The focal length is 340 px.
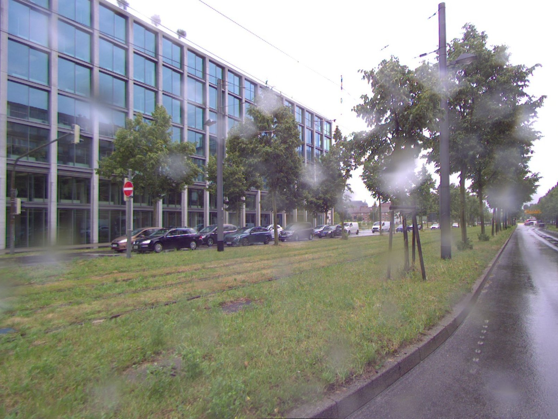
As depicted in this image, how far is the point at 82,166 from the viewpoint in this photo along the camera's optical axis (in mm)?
35656

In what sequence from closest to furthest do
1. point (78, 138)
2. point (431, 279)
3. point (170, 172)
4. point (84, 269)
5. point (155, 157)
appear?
point (431, 279)
point (84, 269)
point (78, 138)
point (155, 157)
point (170, 172)

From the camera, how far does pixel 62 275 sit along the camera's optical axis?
32.6 ft

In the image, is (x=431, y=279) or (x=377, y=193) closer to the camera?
(x=431, y=279)

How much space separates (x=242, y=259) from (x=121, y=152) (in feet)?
62.4

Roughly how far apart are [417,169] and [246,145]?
43.0 m

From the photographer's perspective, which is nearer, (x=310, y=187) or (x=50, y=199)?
(x=50, y=199)

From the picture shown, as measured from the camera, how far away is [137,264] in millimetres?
11706

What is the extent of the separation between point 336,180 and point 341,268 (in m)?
20.4

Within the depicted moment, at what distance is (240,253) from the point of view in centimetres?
1551

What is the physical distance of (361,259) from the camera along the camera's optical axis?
11.8 metres

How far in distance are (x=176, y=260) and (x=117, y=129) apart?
19.2 metres

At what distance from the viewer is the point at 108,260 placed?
1259 cm

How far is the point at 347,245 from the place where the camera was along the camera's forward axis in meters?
18.8

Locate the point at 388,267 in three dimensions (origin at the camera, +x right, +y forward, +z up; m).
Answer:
(3.05, 9.35, -1.56)

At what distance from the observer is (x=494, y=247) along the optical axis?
606 inches

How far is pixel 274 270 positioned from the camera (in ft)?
32.1

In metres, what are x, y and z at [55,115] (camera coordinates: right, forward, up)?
(-20.88, 33.77, 8.44)

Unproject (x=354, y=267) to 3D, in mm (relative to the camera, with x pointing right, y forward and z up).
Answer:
(2156, 9624, -1592)

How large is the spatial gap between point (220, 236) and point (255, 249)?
2132 mm

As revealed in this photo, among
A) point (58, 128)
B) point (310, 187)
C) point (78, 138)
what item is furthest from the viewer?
point (310, 187)

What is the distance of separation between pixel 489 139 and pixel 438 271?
10025 millimetres

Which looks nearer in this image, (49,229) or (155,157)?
(155,157)
